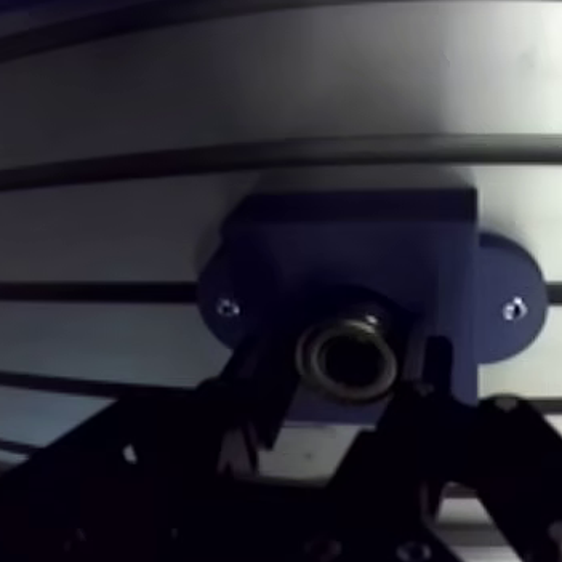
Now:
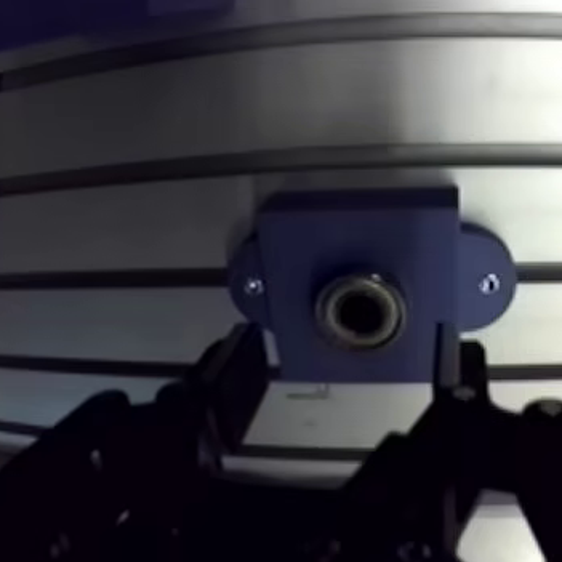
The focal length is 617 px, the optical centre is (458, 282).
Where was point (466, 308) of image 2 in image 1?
[485, 336]
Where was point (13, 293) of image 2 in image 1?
out of view
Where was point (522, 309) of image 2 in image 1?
[553, 337]
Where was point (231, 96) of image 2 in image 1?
[198, 76]
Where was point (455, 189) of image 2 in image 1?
[473, 192]
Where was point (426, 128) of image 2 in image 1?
[442, 116]
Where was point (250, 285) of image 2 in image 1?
[223, 306]
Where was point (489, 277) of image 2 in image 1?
[514, 301]
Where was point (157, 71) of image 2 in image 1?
[112, 47]
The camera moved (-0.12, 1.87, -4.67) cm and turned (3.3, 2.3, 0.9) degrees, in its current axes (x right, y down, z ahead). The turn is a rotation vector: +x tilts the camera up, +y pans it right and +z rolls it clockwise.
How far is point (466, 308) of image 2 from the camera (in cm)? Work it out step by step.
In image 1: (485, 336)
Lens distortion: small
Corrected for the turn = (485, 336) rotated by (-3.3, -2.3, -0.9) degrees = (461, 372)
Shift in y = 372 - 308 = 64 px
Pixels from centre = 372 - 282 = 90 px
Depth = (focal length · move down - pixels from centre · move ahead) / shift = (617 · 1.87 - 90 · (-4.67)) / 64 = (1153.79 - (-420.3)) / 64 = 1574.09 / 64 = 24.6 cm
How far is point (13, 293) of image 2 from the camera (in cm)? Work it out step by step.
In image 1: out of view, so can't triangulate
Estimated depth ≈ 25.8 cm
